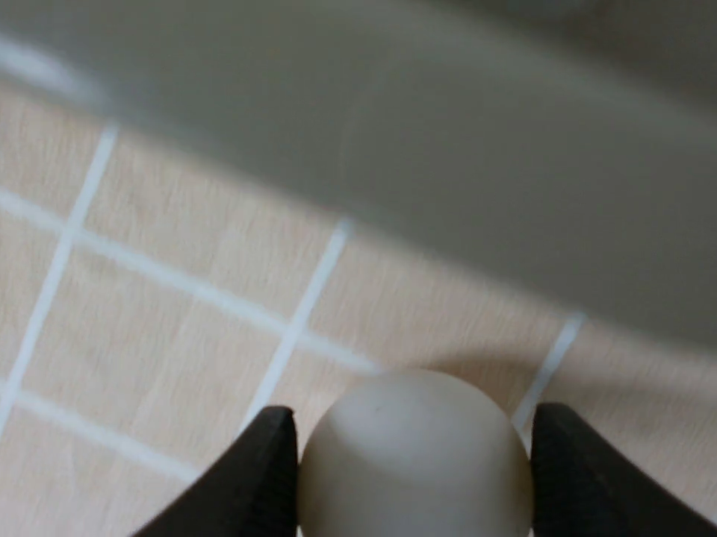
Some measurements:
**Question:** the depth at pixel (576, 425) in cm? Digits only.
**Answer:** 10.3

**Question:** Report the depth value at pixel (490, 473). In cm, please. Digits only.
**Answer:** 9.9

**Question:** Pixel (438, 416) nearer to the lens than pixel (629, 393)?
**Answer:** Yep.

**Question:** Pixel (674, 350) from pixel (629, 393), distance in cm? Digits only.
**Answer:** 1.2

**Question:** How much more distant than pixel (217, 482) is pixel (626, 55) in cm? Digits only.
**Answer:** 2.9

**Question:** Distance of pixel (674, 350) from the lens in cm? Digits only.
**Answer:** 12.7

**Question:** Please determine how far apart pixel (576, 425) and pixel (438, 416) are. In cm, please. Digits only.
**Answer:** 2.2

